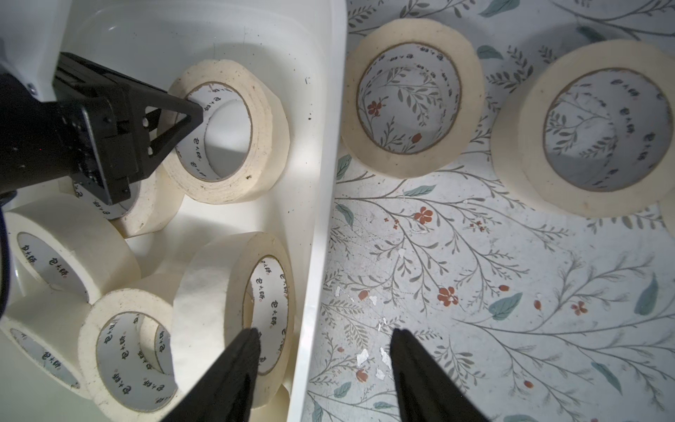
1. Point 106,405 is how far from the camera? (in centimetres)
20.3
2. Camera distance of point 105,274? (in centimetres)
20.9
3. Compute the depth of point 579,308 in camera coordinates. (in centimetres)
21.2
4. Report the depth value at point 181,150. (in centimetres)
23.1
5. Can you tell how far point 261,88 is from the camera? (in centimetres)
20.5
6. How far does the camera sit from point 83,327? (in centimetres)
20.1
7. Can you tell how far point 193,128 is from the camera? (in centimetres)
22.3
